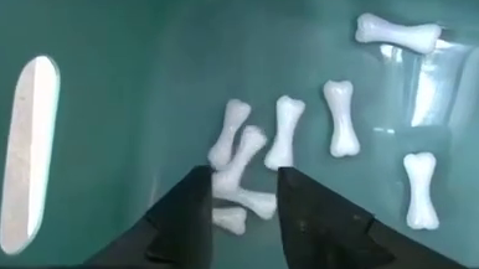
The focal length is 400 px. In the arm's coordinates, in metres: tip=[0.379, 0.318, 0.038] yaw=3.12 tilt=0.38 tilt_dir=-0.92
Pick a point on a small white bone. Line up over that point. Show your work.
Small white bone: pixel (237, 109)
Spot straight below the gripper: (260, 164)
Offset right in the picture: about -0.007 m
Offset up in the picture: about 0.019 m
Picture right, in the arm's axes = (cos(yaw), sin(yaw)) = (cos(3.12), sin(3.12)) = (-1.000, 0.022)
Picture up, in the arm's axes = (-sin(yaw), cos(yaw)) = (-0.022, -1.000)
Move = offset right * picture right + offset up * picture up = -0.007 * (-1.000, 0.022) + 0.019 * (-0.022, -1.000) = (0.007, -0.019) m
New position = tip + move = (0.379, 0.318) + (0.007, -0.019) = (0.386, 0.299) m
Distance to move = sqrt(0.007^2 + (-0.019)^2) = 0.02025 m
Already lined up (within 0.02 m)? 0.02025 >= 0.02, so no
